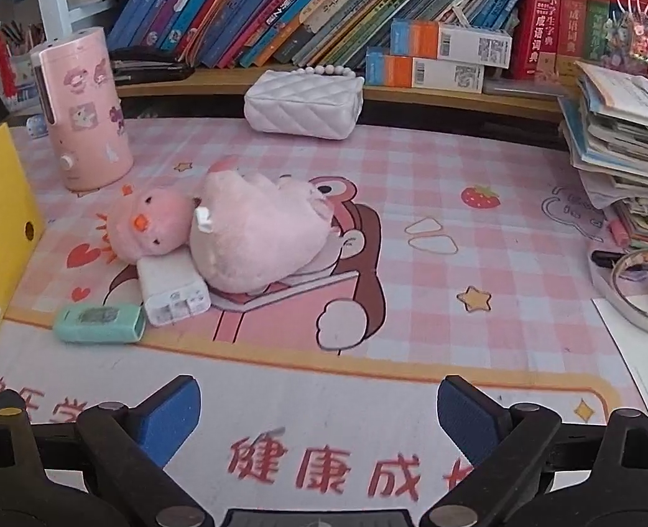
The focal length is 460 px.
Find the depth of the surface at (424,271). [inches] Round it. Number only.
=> 13
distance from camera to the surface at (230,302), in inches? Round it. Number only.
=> 12
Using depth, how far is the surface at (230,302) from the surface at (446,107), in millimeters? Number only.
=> 374
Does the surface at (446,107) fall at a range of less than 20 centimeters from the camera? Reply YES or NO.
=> NO
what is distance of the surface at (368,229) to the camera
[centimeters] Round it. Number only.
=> 38
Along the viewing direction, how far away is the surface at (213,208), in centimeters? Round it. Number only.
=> 27
